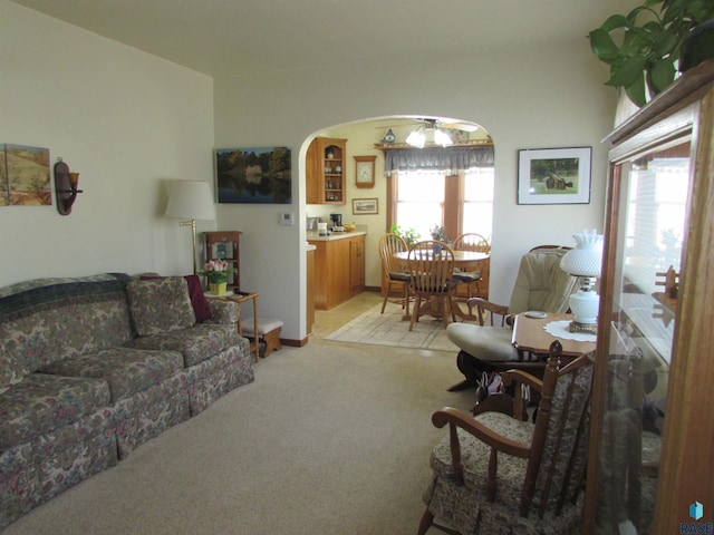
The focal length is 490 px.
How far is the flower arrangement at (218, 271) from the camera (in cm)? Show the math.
Edges: (201, 270), (235, 270)
Actual span ≈ 29.7 cm
Span in pixels = 235 − 201 = 34 px
Distance = focal length × actual span ÷ span in pixels = 490 × 29.7 ÷ 34 = 428.0 cm
